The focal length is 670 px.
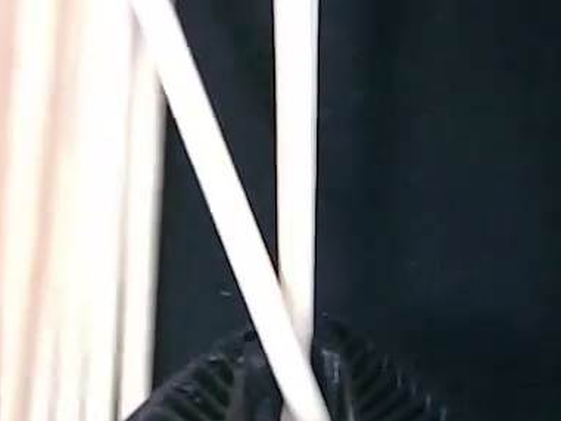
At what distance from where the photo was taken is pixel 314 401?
12.3 cm

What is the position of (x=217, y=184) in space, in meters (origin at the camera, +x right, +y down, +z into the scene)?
(-0.011, -0.004, 0.118)

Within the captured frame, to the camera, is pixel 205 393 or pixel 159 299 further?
pixel 159 299

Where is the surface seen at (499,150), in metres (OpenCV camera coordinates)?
(0.047, -0.013, 0.141)

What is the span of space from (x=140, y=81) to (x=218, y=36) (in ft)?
0.058

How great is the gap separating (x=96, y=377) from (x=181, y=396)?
0.045m

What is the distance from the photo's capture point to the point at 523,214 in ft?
0.470

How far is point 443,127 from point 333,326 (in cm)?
4.8

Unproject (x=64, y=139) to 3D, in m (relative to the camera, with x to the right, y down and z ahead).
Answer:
(-0.042, -0.014, 0.138)

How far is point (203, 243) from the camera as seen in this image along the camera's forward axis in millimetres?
144

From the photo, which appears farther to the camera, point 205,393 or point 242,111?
point 242,111

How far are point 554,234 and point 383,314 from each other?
42mm

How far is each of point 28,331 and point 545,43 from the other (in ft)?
0.403

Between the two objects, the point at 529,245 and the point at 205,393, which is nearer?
the point at 205,393

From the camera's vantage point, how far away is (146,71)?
5.38 inches

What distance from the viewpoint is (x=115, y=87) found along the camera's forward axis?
13.6cm

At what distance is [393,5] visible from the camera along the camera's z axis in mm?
136

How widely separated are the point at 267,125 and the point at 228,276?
0.109 feet

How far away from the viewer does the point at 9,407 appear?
0.146m

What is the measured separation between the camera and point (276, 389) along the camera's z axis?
0.123 meters

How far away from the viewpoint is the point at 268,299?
4.72 inches
